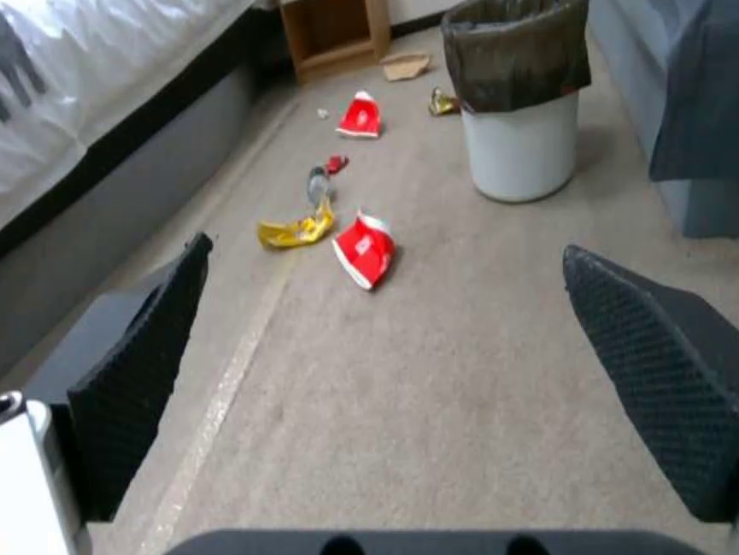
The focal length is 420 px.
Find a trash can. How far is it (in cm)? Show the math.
Pixel: (516, 38)
Opposite edges: (454, 85), (588, 85)
Apparent span = 588 − 454 = 134 px
Physical span ≈ 22.6 cm
Depth = focal length × physical span ÷ apparent span = 420 × 22.6 ÷ 134 = 70.8 cm
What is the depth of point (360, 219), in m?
0.803
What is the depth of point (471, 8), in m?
0.834
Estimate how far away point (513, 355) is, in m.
0.570
